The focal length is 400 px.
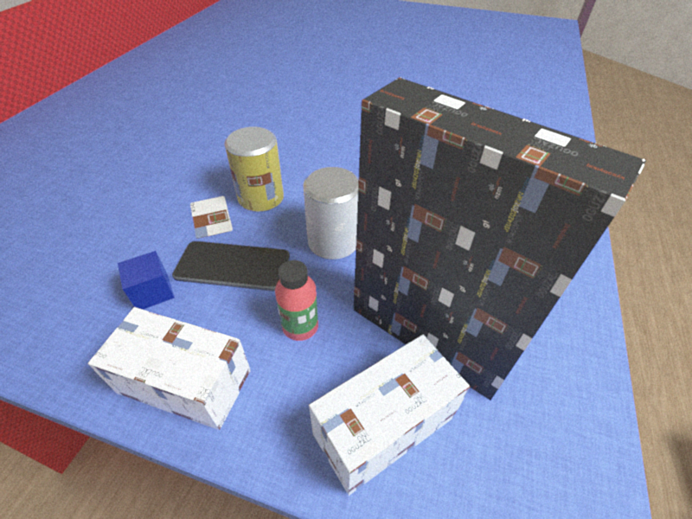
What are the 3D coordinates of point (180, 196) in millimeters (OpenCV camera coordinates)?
(-272, -103, 660)

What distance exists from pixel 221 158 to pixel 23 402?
46.9 cm

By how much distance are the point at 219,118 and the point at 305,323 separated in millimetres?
562

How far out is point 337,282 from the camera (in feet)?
1.779

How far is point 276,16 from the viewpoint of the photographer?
4.112 ft

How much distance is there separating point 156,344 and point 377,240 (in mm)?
241

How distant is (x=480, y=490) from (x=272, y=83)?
0.894m

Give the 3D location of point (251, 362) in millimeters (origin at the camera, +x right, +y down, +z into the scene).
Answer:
(-109, 118, 462)

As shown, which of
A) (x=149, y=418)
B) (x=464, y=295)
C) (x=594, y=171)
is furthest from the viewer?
(x=149, y=418)

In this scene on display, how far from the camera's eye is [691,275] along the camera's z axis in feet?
5.708

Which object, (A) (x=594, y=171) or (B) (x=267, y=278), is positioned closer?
(A) (x=594, y=171)

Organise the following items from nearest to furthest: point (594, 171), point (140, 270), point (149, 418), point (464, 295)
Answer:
point (594, 171) < point (464, 295) < point (149, 418) < point (140, 270)

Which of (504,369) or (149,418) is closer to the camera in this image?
(504,369)

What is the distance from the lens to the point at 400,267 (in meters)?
0.397

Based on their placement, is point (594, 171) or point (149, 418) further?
point (149, 418)

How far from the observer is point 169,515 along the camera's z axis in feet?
3.701

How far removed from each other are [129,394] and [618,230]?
2164mm

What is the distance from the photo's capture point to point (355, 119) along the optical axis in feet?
2.728

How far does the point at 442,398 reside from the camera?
0.357m

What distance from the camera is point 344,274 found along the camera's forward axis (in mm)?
552

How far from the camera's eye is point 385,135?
0.311 meters

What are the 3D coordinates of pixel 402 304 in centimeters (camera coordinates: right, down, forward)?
(6.1, 4.9, 43.2)

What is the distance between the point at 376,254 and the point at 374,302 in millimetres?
79
